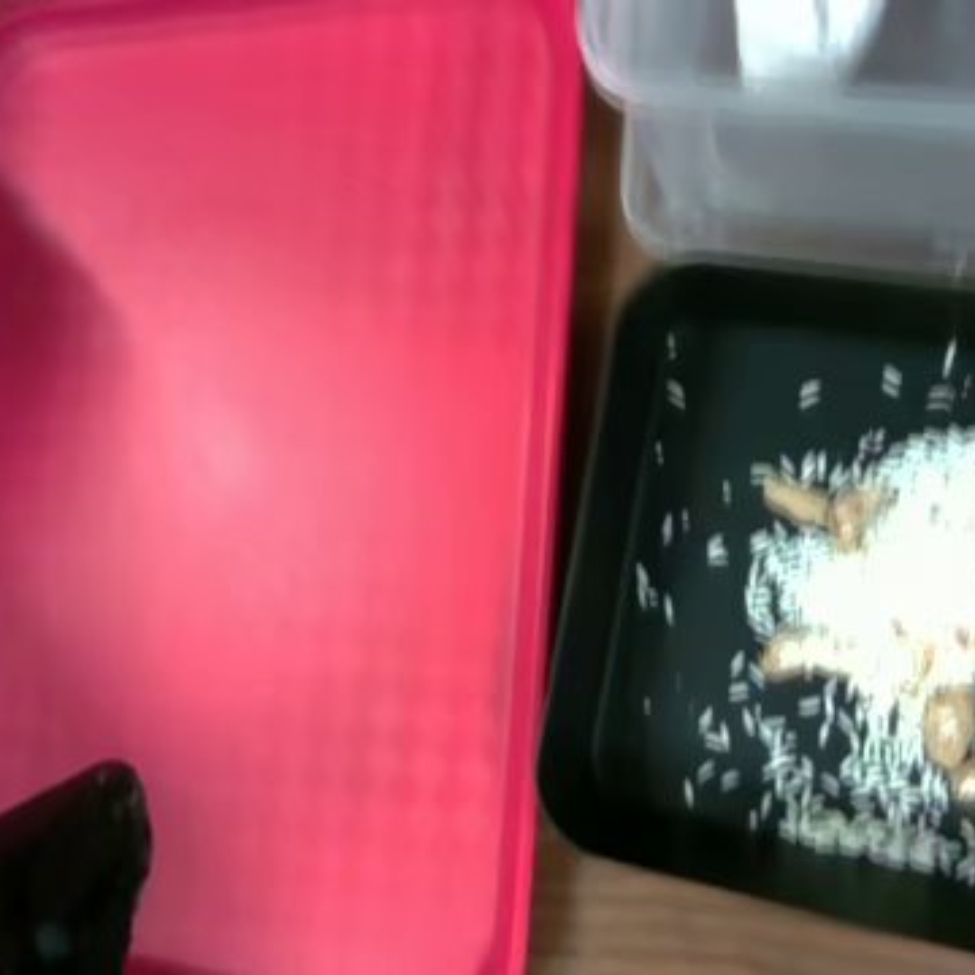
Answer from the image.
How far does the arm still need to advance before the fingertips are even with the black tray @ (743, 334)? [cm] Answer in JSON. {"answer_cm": 22.5}
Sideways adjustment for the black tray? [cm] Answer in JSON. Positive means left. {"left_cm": -5.8}
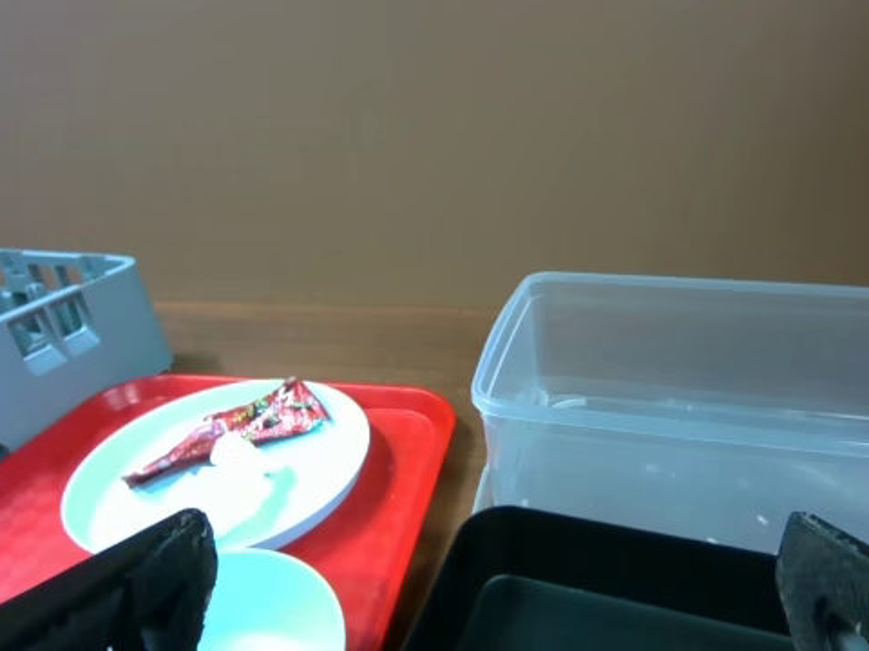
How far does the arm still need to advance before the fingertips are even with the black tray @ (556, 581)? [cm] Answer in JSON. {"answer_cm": 15.1}
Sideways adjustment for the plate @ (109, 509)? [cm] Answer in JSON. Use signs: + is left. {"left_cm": 23.9}
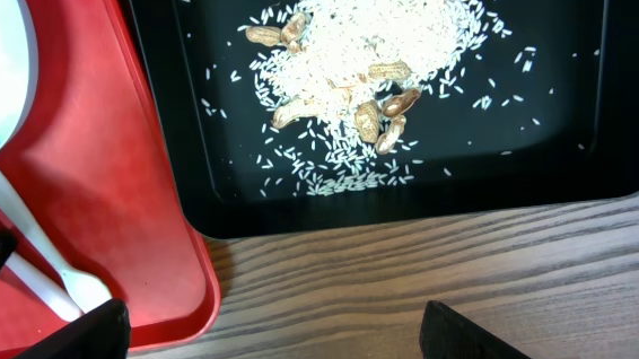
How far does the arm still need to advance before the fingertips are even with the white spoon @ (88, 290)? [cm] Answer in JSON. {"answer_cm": 15.7}
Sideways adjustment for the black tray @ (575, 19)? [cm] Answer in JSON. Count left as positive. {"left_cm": -17.0}
